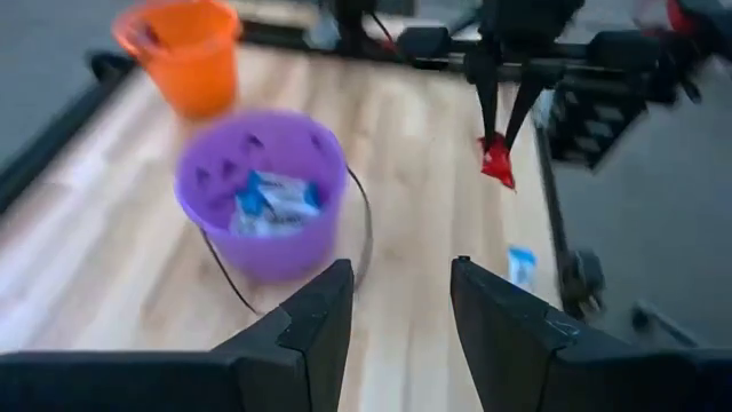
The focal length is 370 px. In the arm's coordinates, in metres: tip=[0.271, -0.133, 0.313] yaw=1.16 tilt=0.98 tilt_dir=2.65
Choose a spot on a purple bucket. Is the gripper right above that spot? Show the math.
Purple bucket: at (278, 142)
Where the gripper would land: below the picture
Error right in the picture ≈ -0.098 m
Error up in the picture ≈ 0.289 m
Picture right, in the arm's axes = (cos(yaw), sin(yaw)) = (cos(1.16), sin(1.16)) = (0.399, 0.917)
Picture up, in the arm's axes = (-sin(yaw), cos(yaw)) = (-0.917, 0.399)
Move = error right × picture right + error up × picture up = -0.098 × (0.399, 0.917) + 0.289 × (-0.917, 0.399) = (-0.304, 0.025) m
Target = tip + move = (0.271, -0.133) + (-0.304, 0.025) = (-0.033, -0.108) m
Distance to move = √((-0.304)² + 0.025²) = 0.305 m
Lined up (within 0.02 m)? 0.305 ≥ 0.02, so no
